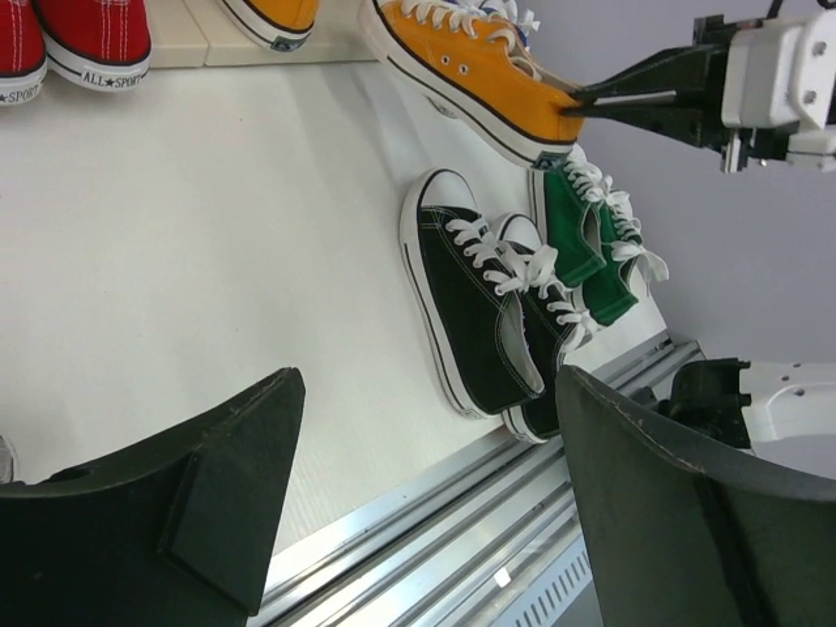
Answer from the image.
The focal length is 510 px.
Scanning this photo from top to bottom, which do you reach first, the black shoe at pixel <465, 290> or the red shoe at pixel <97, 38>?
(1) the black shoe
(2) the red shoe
2

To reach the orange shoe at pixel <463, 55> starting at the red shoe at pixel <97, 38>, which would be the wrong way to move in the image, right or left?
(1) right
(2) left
2

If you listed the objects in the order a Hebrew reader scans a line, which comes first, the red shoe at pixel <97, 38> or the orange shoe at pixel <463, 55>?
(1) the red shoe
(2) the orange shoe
2

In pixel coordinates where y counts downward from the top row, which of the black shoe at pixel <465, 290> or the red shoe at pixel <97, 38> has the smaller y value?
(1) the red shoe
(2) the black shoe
1

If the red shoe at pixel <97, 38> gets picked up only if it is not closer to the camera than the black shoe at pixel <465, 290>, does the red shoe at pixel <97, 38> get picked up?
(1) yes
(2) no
2

